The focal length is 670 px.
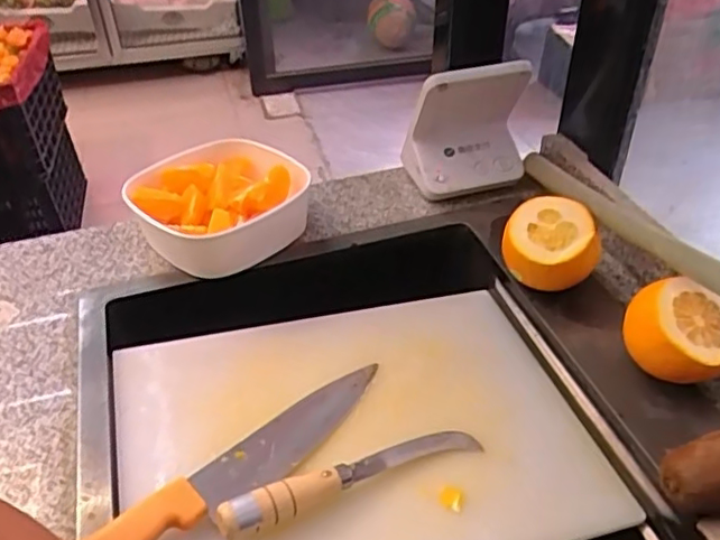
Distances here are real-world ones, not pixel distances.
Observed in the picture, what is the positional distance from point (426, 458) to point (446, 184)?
31.5cm

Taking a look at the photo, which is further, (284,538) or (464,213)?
(464,213)

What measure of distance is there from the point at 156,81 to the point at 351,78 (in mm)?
813

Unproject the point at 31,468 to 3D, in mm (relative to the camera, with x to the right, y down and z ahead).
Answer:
(-238, 144, 486)

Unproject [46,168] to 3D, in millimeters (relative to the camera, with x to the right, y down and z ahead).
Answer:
(-848, -275, 1810)

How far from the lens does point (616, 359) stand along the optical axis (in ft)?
1.874

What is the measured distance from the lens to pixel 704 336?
47.9 cm

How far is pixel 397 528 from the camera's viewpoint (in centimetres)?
46.3

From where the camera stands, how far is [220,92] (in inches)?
108.32

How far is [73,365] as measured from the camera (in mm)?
558

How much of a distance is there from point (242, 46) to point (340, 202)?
212.2 cm

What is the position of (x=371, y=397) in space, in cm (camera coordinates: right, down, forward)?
(1.0, 10.7, 56.1)

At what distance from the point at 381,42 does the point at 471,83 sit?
218.8 cm

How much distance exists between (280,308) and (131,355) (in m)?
0.137

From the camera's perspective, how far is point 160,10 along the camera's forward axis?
8.804 feet

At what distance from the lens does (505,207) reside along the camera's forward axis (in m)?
0.714

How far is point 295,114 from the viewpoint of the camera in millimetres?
2503

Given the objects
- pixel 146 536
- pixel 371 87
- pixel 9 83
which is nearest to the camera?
pixel 146 536

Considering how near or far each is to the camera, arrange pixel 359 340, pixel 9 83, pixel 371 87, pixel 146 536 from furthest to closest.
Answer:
pixel 371 87 → pixel 9 83 → pixel 359 340 → pixel 146 536

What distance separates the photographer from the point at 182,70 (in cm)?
276.6

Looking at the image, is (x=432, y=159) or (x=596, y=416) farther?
(x=432, y=159)

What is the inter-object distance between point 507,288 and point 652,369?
160mm

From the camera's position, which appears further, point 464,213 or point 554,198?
point 464,213
